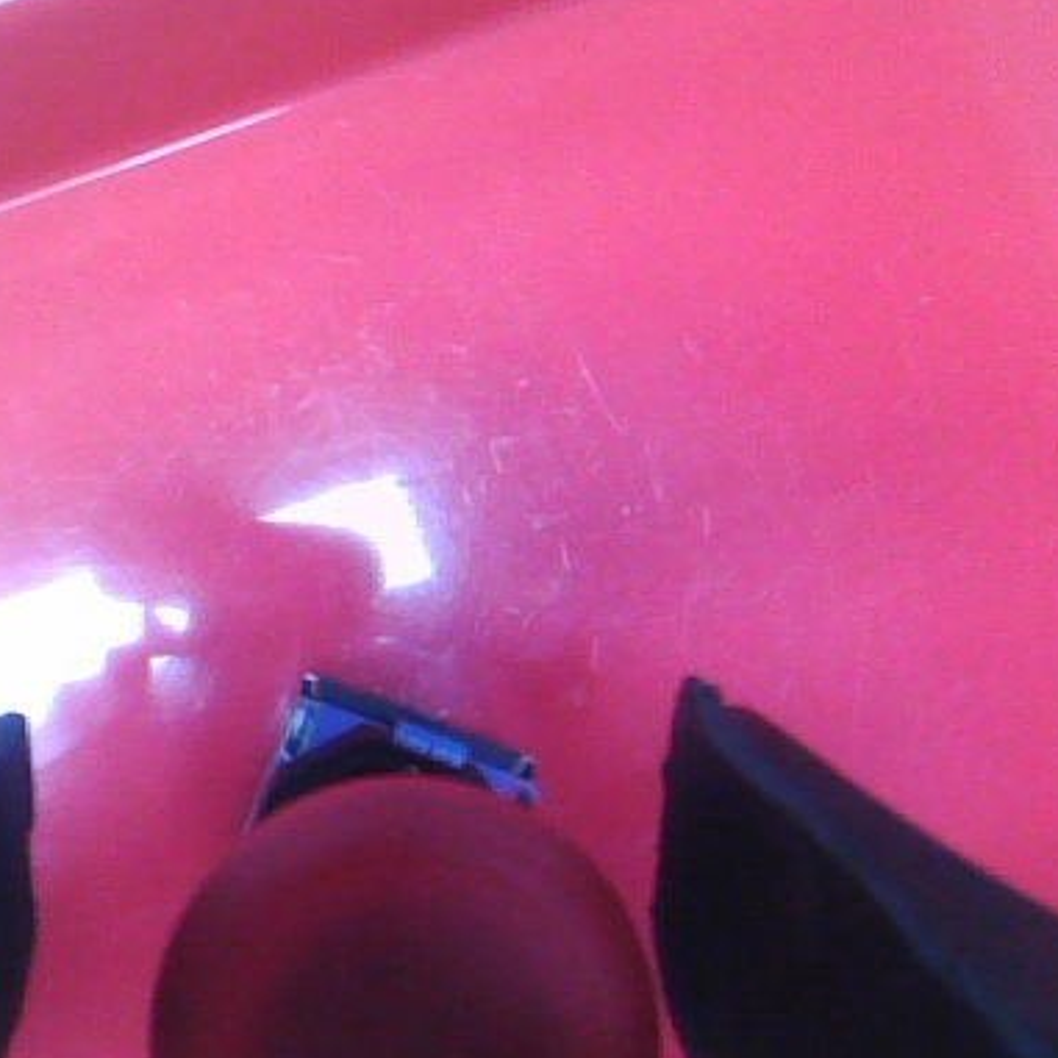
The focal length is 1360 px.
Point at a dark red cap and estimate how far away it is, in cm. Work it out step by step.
Location: (404, 998)
Edges: (156, 996), (653, 996)
Size in pixels = 653 − 156 = 497 px
True size ≈ 3.8 cm
Distance from the camera = focal length × true size ÷ size in pixels = 1360 × 3.8 ÷ 497 = 10.4 cm
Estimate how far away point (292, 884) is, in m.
0.103
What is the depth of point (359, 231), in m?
0.183
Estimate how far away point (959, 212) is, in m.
0.188
